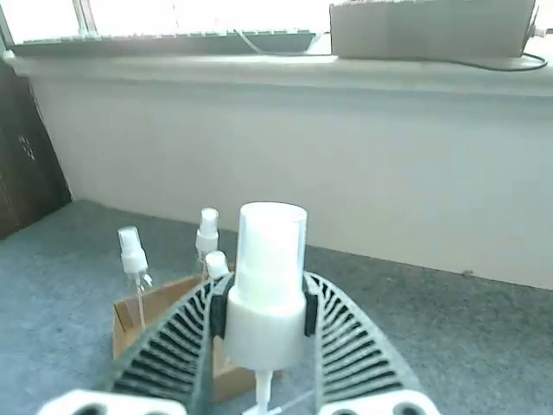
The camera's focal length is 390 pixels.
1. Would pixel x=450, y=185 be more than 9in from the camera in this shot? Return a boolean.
True
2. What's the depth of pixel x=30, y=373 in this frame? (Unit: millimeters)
About 428mm.
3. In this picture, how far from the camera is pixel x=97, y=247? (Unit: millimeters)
About 635mm.
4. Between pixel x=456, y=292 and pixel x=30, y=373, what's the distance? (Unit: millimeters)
About 499mm.
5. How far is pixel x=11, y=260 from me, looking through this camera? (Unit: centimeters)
About 62.0cm.
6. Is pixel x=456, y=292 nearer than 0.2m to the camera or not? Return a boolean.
False
